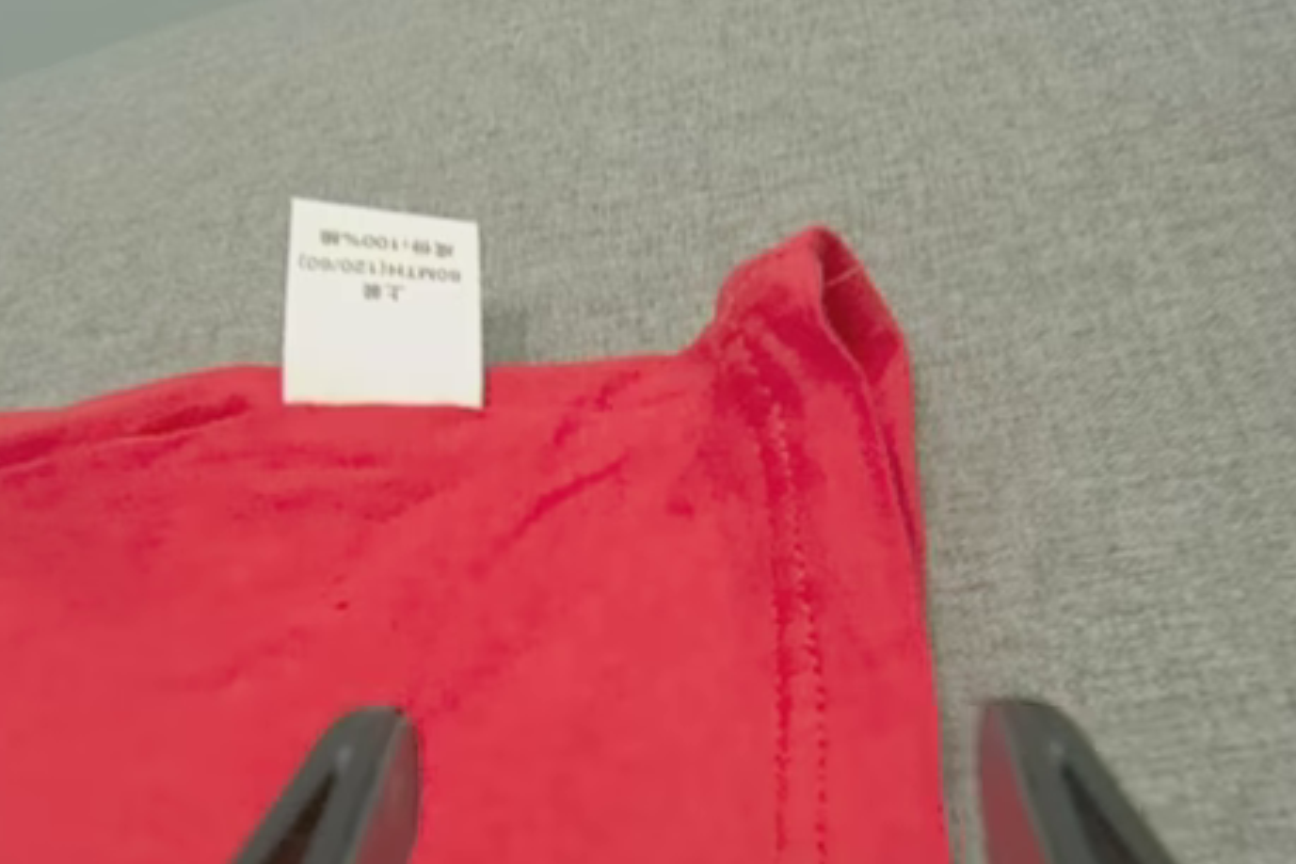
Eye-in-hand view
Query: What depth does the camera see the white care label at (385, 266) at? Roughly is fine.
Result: 19 centimetres
